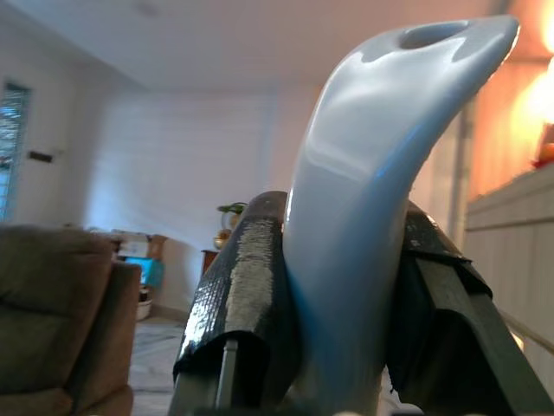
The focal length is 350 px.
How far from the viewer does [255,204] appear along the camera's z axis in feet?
0.26

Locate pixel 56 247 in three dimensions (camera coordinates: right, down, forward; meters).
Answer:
(-0.517, 0.106, 0.819)

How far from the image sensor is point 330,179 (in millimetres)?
59

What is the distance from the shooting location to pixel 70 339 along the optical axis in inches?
32.04

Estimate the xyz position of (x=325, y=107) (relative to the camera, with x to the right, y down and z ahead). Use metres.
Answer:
(0.009, -0.018, 0.066)

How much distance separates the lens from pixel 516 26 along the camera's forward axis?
2.57 inches

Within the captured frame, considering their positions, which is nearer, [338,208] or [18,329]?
[338,208]

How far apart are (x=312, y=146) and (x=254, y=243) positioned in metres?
0.02

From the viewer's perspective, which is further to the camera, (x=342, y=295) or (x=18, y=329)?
(x=18, y=329)

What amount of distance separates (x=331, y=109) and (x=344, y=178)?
15 millimetres

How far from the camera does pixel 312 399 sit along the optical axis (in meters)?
0.07

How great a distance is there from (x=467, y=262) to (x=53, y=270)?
942mm

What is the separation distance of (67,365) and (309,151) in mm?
972

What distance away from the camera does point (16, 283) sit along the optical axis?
2.599 ft

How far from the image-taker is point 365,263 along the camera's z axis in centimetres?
5.8

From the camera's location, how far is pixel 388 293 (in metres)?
0.06

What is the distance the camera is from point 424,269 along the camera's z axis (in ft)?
0.20

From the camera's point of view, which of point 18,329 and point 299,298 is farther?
point 18,329

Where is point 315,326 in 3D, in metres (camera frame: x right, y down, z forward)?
(0.007, 0.022, 0.061)

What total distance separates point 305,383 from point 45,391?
0.97 meters

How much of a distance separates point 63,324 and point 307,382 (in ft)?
3.07
